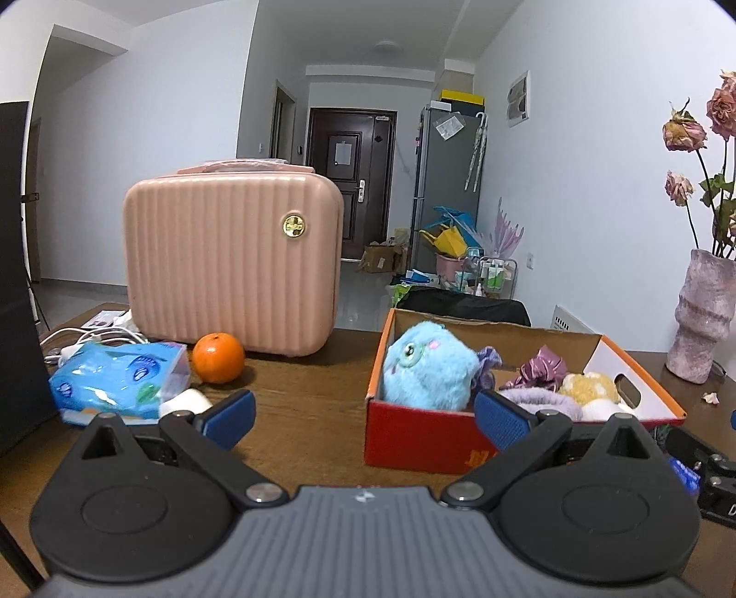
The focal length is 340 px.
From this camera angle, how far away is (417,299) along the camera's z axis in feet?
4.02

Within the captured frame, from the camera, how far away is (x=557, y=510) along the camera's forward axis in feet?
0.16

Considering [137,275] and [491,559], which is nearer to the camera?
[491,559]

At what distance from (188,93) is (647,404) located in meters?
3.15

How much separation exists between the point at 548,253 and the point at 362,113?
3607mm

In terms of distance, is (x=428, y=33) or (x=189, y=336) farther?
(x=428, y=33)

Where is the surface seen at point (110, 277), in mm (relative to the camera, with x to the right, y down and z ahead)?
(-2480, -295, 2655)

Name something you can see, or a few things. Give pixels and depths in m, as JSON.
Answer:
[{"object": "box", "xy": [414, 433], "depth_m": 0.254}, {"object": "table", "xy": [303, 400], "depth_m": 0.362}]

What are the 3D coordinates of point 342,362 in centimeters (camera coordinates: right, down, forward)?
(-3.1, 7.3, 45.4)

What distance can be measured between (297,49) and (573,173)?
3.50 metres

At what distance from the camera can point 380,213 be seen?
180.30 inches

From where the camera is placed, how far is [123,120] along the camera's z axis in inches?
84.93

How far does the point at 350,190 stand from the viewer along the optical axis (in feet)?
14.72

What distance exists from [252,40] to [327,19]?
905mm

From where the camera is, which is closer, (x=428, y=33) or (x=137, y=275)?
(x=137, y=275)

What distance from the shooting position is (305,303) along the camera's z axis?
0.41m

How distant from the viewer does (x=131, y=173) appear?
2321mm

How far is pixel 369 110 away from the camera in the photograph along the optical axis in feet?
13.34
